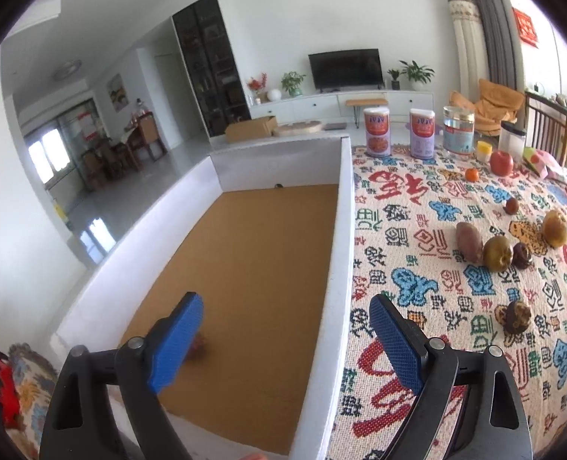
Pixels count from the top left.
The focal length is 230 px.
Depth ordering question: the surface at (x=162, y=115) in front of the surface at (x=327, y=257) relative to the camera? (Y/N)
N
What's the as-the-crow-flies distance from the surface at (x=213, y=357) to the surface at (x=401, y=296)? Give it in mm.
around 224mm
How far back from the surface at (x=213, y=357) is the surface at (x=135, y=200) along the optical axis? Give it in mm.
around 2089mm
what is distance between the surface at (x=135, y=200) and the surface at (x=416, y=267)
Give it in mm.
around 2827mm
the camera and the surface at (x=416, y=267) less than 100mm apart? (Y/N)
N
